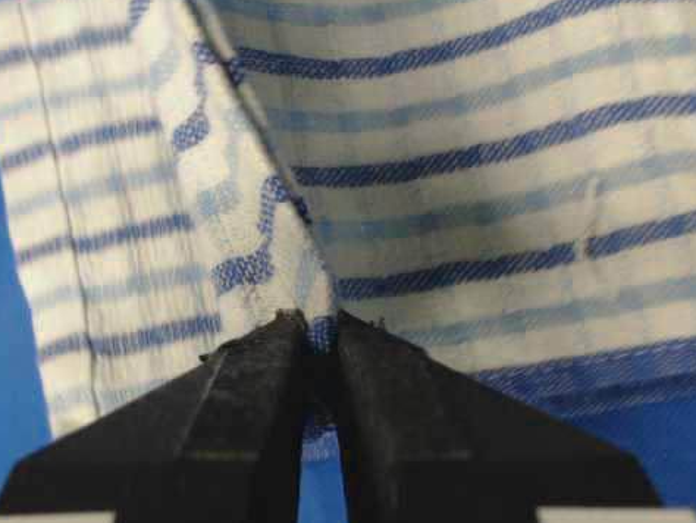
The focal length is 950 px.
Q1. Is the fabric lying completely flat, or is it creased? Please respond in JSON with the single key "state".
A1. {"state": "creased"}

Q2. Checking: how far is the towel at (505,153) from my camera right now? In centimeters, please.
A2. 21.4

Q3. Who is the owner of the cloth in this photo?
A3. The photo cannot tell.

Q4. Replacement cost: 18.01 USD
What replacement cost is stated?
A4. The stated replacement cost is 18.01 USD.

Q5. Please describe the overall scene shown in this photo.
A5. A cloth with a striped pattern in white, dark blue and light blue lies on a blue surface. Two dark gripper fingers reach in from the bottom of the view and meet at a fold in the fabric.

